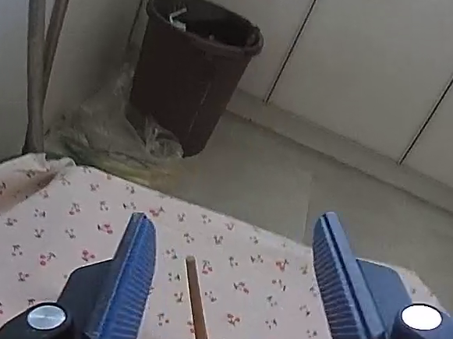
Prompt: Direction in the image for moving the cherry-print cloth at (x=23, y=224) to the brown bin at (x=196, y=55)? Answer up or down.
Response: up

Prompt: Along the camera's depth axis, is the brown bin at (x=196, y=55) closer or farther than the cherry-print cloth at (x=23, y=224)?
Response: farther

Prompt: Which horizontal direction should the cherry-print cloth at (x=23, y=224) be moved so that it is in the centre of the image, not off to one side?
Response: right

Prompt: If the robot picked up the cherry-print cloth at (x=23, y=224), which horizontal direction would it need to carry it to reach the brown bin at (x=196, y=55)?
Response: right

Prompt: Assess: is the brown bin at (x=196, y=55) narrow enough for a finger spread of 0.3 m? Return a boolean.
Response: True

